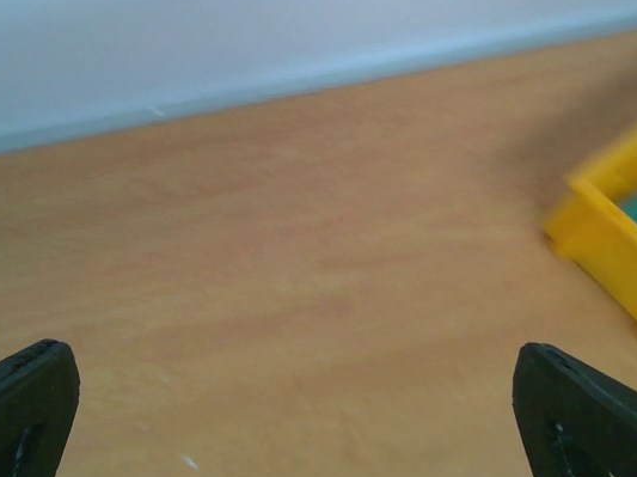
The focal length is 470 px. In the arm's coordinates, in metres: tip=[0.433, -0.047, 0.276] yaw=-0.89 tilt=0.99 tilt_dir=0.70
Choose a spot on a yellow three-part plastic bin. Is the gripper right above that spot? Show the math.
Yellow three-part plastic bin: at (590, 231)
Where the gripper would land: (302, 447)
Error right in the image ≈ 0.213 m
Error up in the image ≈ 0.141 m
Image right, in the arm's axes = (cos(yaw), sin(yaw)) = (cos(-0.89), sin(-0.89)) = (0.629, -0.777)
Image up, in the arm's axes = (-sin(yaw), cos(yaw)) = (0.777, 0.629)
Move = error right · image right + error up · image up = 0.213 · (0.629, -0.777) + 0.141 · (0.777, 0.629) = (0.244, -0.077) m
New position = tip + move = (0.433, -0.047) + (0.244, -0.077) = (0.677, -0.124) m
Distance to move = √(0.244² + (-0.077)²) = 0.256 m
Lined up (within 0.02 m)? 0.256 ≥ 0.02, so no
